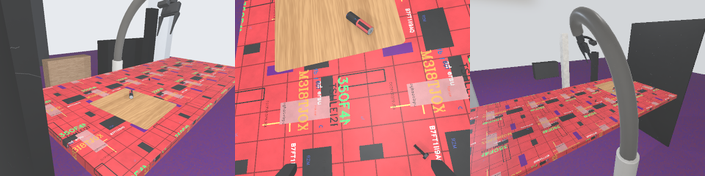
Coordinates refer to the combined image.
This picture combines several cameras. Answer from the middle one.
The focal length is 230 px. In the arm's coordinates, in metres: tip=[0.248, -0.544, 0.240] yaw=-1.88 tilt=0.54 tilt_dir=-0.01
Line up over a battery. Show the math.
Battery: at (359, 23)
Where the gripper would land: (393, 166)
Gap right in the picture ≈ -0.049 m
Gap up in the picture ≈ 0.273 m
Picture right, in the arm's axes = (cos(yaw), sin(yaw)) = (cos(-1.88), sin(-1.88)) = (-0.304, -0.953)
Picture up, in the arm's axes = (-sin(yaw), cos(yaw)) = (0.953, -0.304)
Move = gap right × picture right + gap up × picture up = -0.049 × (-0.304, -0.953) + 0.273 × (0.953, -0.304) = (0.275, -0.036) m
Goal = tip + move = (0.248, -0.544) + (0.275, -0.036) = (0.523, -0.580) m
Length of the move = √(0.275² + (-0.036)²) = 0.277 m
Lined up before the move (within 0.02 m)? 0.277 ≥ 0.02, so no
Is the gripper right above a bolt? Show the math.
Bolt: at (421, 152)
Where the gripper would land: (393, 166)
Gap right in the picture ≈ 0.046 m
Gap up in the picture ≈ 0.020 m
Picture right, in the arm's axes = (cos(yaw), sin(yaw)) = (cos(-1.88), sin(-1.88)) = (-0.304, -0.953)
Picture up, in the arm's axes = (-sin(yaw), cos(yaw)) = (0.953, -0.304)
Move = gap right × picture right + gap up × picture up = 0.046 × (-0.304, -0.953) + 0.020 × (0.953, -0.304) = (0.005, -0.050) m
Goal = tip + move = (0.248, -0.544) + (0.005, -0.050) = (0.253, -0.594) m
Length of the move = √(0.005² + (-0.050)²) = 0.050 m
Lined up (within 0.02 m)? 0.050 ≥ 0.02, so no
